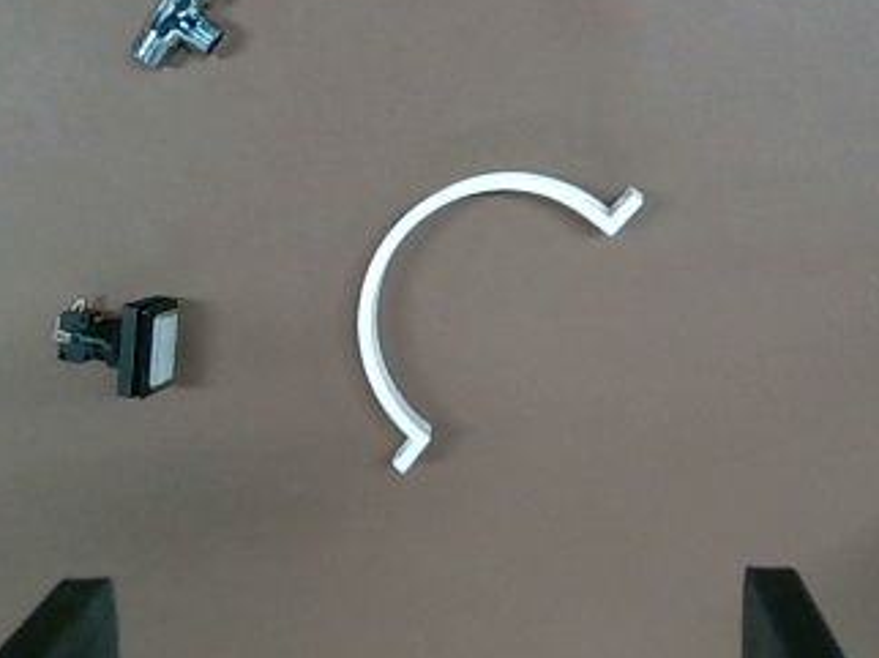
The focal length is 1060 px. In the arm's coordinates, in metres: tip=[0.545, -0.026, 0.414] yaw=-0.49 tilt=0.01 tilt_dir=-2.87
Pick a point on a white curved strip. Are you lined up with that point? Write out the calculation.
White curved strip: at (514, 181)
Going straight down, the gripper lands at: (492, 233)
Offset right in the image ≈ 0.013 m
Offset up in the image ≈ 0.029 m
Image right, in the arm's axes = (cos(yaw), sin(yaw)) = (cos(-0.49), sin(-0.49)) = (0.882, -0.471)
Image up, in the arm's axes = (-sin(yaw), cos(yaw)) = (0.471, 0.882)
Move = offset right × image right + offset up × image up = 0.013 × (0.882, -0.471) + 0.029 × (0.471, 0.882) = (0.025, 0.019) m
New position = tip + move = (0.545, -0.026) + (0.025, 0.019) = (0.570, -0.007) m
Length of the move = √(0.025² + 0.019²) = 0.031 m
Lined up (within 0.02 m)? 0.031 ≥ 0.02, so no
